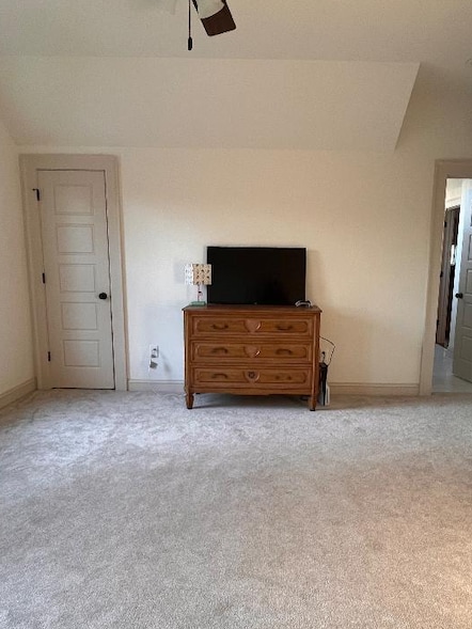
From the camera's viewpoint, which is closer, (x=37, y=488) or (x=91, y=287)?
(x=37, y=488)

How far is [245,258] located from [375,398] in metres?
1.89

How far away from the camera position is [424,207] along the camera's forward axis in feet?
13.5

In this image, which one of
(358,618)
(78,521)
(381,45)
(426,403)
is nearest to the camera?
(358,618)

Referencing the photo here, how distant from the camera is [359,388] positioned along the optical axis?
14.3ft

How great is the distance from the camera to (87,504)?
2434mm

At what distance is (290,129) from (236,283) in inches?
58.2

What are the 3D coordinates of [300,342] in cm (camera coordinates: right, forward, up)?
(58, 380, -25)

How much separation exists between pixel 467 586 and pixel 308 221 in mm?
3270

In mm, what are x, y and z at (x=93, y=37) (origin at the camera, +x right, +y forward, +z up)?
(-988, 3286, 1944)

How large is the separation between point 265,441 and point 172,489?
2.97 feet

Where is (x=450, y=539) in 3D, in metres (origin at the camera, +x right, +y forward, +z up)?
(1.06, 2.01, -1.11)

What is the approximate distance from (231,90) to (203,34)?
2.08 ft

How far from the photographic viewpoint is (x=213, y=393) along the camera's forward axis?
426 centimetres

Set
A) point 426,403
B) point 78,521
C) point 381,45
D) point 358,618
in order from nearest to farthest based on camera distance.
point 358,618 < point 78,521 < point 381,45 < point 426,403

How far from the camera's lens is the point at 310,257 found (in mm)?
4269

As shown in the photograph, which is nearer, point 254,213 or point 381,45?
point 381,45

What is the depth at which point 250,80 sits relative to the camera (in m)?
3.65

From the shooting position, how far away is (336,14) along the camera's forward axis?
109 inches

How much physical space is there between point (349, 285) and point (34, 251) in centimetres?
314

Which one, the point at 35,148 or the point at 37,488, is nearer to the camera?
the point at 37,488

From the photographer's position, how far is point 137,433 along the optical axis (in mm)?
3448

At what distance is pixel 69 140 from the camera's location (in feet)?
14.2
